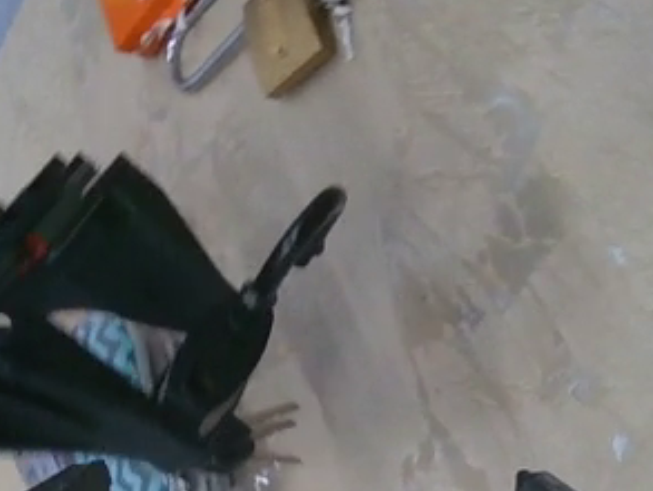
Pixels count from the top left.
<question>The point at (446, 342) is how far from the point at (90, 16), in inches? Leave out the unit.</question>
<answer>15.1</answer>
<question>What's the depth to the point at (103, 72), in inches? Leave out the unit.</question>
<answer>23.8</answer>
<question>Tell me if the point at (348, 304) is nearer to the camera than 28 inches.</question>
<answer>yes</answer>
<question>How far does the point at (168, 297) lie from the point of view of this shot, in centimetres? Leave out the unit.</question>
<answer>33.0</answer>
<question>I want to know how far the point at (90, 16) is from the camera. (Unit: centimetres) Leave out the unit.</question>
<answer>62.4</answer>
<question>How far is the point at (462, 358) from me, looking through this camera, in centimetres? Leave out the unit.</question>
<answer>36.8</answer>
